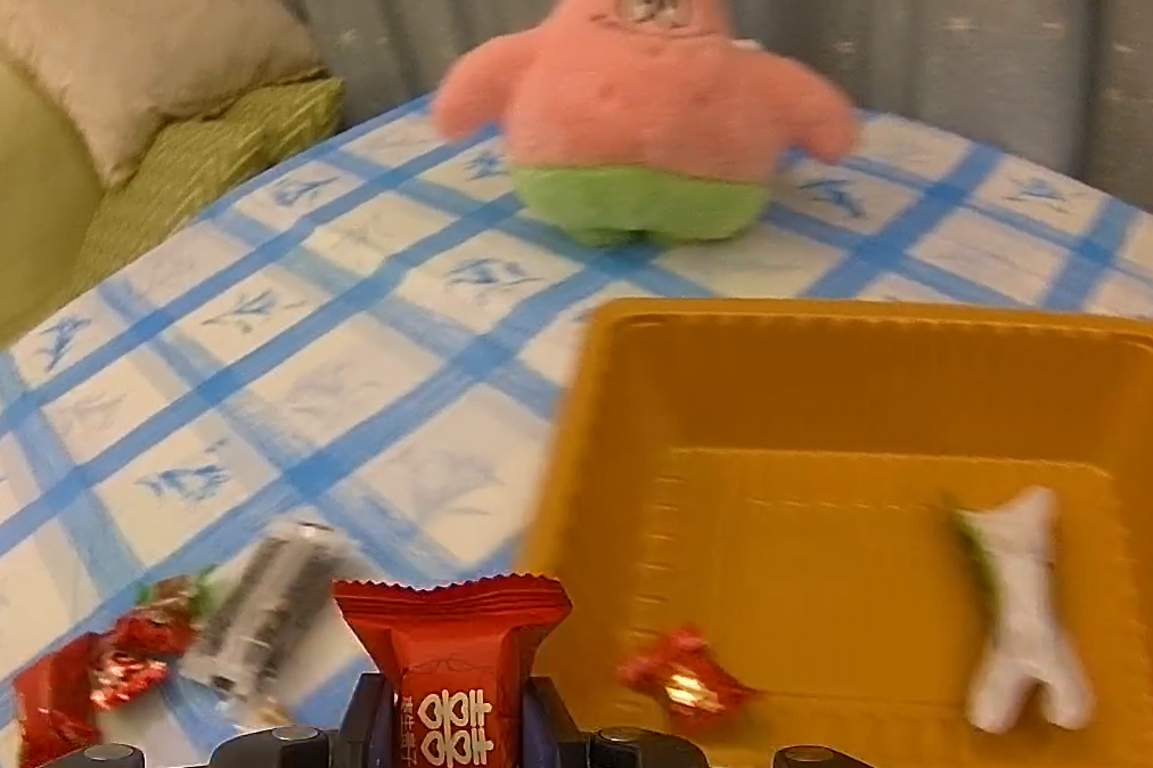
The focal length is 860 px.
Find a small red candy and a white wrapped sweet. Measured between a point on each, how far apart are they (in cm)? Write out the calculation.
Small red candy: at (685, 684), depth ≈ 28.4 cm
White wrapped sweet: at (1027, 604), depth ≈ 25.5 cm
Difference in the image plane ≈ 12.9 cm
Depth difference = 28.4 - 25.5 = 2.9 cm
Straight-line distance = sqrt(difference in the image plane^2 + depth difference^2) = sqrt(12.9^2 + 2.9^2) = 13.2 cm
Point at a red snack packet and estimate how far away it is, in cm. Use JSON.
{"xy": [457, 730], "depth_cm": 13.2}
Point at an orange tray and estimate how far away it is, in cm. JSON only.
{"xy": [891, 354], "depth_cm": 32.1}
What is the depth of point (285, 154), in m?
1.110
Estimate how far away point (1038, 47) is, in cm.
44.0
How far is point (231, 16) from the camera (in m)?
1.184
